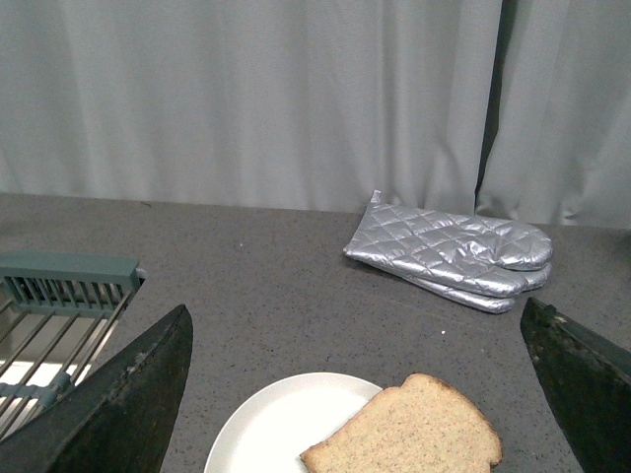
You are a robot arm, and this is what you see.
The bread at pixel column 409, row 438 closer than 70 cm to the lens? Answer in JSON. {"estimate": true}
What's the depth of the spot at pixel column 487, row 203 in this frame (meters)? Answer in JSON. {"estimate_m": 0.625}
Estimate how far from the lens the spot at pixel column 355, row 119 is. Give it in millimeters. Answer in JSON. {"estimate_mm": 570}
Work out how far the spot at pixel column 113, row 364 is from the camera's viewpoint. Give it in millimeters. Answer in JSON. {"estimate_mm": 75}
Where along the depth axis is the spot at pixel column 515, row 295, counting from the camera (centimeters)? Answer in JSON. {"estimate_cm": 46.2}
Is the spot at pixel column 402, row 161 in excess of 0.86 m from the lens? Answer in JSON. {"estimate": false}
